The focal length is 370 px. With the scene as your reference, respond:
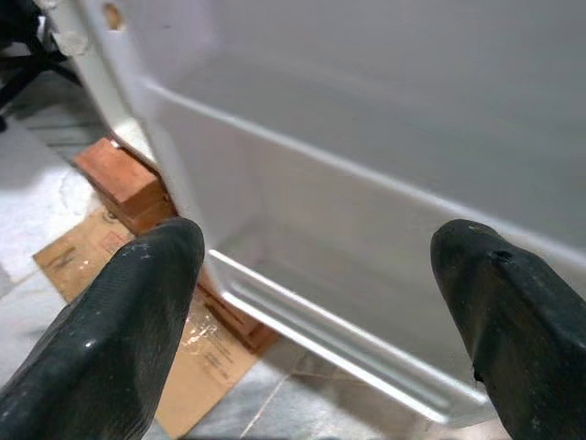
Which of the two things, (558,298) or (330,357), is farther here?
(330,357)

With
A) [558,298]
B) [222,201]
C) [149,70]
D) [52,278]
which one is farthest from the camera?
[52,278]

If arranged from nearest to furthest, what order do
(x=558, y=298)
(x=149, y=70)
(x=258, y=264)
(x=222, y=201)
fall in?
1. (x=558, y=298)
2. (x=149, y=70)
3. (x=222, y=201)
4. (x=258, y=264)

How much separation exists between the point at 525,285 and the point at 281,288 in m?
0.436

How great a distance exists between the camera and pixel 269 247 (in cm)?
48.3

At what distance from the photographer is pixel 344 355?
483mm

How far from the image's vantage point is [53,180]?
1.066 m

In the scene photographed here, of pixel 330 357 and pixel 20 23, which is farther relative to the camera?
pixel 20 23

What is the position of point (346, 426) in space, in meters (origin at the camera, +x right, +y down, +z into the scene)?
(0.095, 0.390, 0.698)

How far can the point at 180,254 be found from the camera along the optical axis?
0.274ft

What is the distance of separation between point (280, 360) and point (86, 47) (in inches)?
27.54

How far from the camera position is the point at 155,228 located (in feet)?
0.289

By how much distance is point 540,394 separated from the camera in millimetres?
63

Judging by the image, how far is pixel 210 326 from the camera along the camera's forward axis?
80.6 centimetres

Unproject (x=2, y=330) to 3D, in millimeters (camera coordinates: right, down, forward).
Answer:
(-653, 246, 823)

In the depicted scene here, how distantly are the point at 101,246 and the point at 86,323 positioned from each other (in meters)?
0.988

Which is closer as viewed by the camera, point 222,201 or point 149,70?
point 149,70

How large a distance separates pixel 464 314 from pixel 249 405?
73.6 centimetres

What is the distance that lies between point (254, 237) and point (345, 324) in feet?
0.503

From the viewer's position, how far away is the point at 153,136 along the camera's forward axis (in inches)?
12.80

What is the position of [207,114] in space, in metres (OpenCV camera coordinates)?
(-0.071, -0.084, 0.297)

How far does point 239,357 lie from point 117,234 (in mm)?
458

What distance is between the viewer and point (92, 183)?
854 mm
